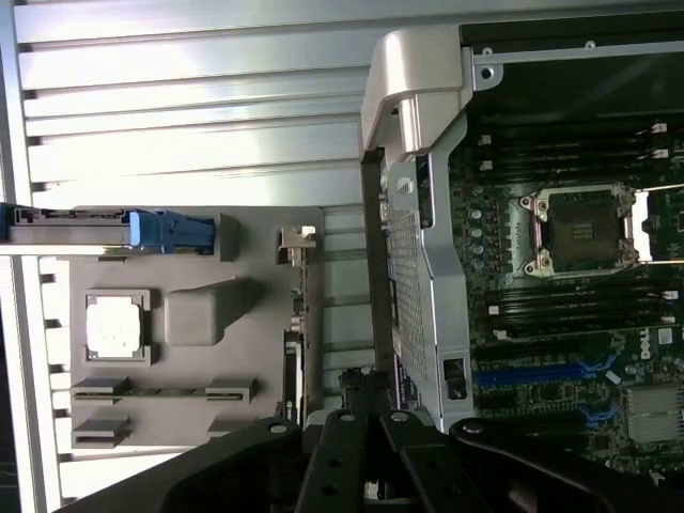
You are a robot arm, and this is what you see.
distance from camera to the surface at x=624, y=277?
around 13.8 inches
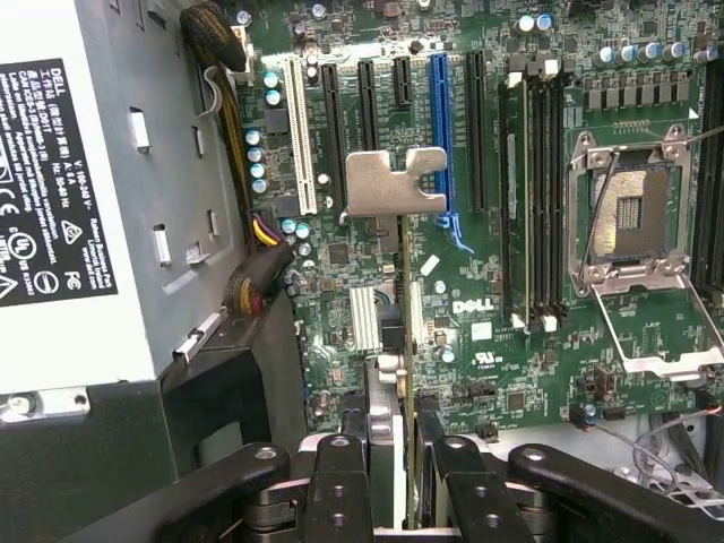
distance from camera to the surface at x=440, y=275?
around 11.1 inches
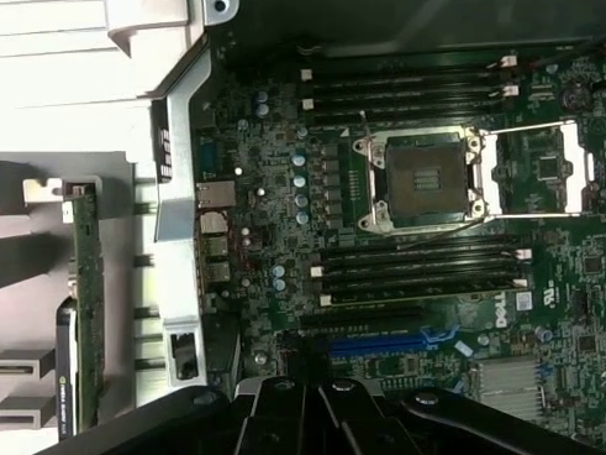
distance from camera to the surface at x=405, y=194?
around 14.0 inches
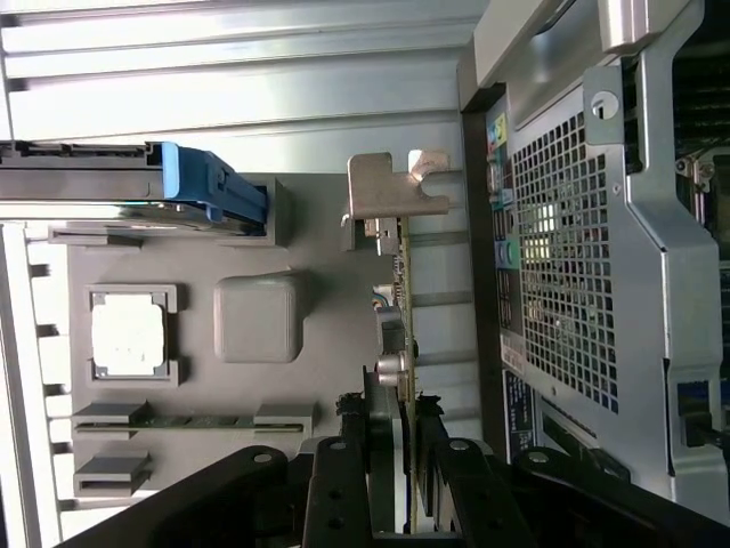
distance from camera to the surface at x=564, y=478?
around 3.7 inches
